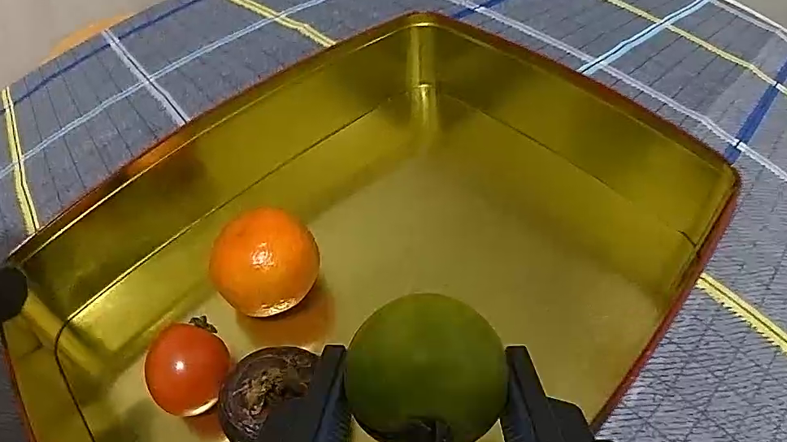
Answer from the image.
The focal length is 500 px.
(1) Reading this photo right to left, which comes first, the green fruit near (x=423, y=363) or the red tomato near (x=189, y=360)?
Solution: The green fruit.
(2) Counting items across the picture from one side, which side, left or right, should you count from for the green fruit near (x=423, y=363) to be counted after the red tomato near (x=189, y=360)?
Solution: Left.
